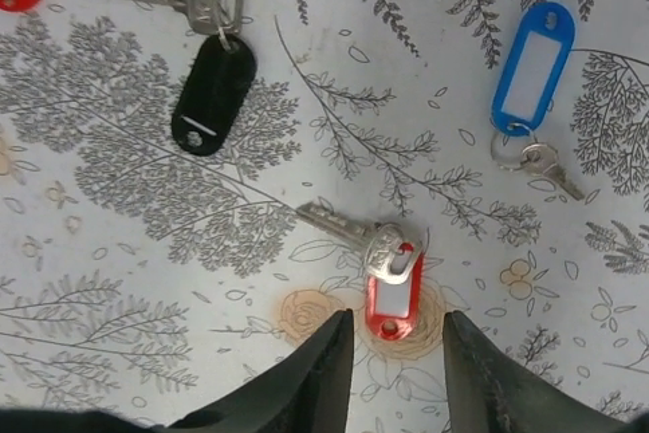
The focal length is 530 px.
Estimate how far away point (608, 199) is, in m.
0.212
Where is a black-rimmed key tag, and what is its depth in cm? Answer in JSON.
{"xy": [223, 73], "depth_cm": 19.6}
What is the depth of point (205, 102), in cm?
20.0
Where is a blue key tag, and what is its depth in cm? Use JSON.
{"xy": [541, 48], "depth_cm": 19.3}
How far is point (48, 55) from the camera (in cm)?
19.9
